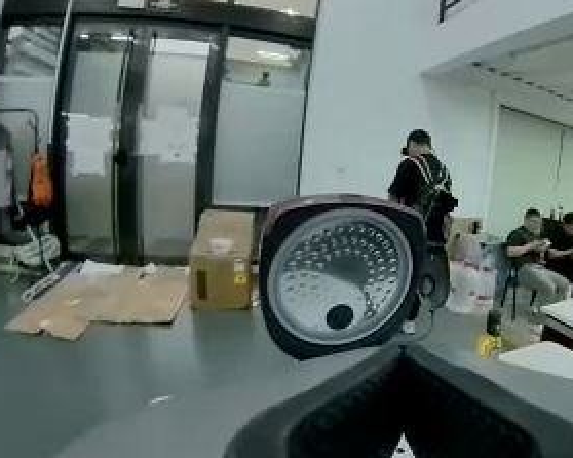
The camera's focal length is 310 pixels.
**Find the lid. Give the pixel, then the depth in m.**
(344, 272), 0.47 m

